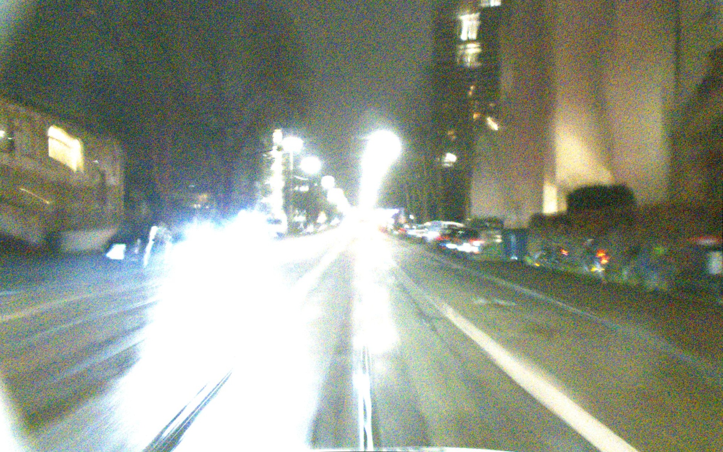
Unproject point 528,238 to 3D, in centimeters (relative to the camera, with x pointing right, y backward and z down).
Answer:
(648, -2446, 63)

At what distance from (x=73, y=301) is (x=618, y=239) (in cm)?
1309

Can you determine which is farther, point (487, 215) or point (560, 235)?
point (487, 215)

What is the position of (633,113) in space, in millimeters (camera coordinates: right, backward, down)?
(13520, -30877, -5255)

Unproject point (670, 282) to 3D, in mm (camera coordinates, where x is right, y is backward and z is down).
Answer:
(6572, -13183, 1250)

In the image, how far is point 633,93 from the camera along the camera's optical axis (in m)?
30.9

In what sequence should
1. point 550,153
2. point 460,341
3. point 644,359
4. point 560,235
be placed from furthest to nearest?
1. point 550,153
2. point 560,235
3. point 460,341
4. point 644,359

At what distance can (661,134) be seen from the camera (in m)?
30.3

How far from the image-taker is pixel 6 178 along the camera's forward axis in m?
32.9

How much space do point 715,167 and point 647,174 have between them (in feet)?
38.6

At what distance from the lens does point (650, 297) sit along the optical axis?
12331 millimetres

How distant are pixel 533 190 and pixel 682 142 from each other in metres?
28.6

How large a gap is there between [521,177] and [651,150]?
22.6 metres

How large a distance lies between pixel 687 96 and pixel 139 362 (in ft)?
77.5

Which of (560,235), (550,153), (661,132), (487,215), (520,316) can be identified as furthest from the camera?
(487,215)

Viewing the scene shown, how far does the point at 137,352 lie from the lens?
7052 mm

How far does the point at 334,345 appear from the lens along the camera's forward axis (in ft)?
25.4

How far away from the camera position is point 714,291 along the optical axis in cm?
1218

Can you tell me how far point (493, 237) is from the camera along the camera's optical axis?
97.1ft

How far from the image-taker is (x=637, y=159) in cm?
3079

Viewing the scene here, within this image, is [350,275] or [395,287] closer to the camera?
[395,287]

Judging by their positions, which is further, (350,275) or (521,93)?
(521,93)

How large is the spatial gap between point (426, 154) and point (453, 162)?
1.82 meters
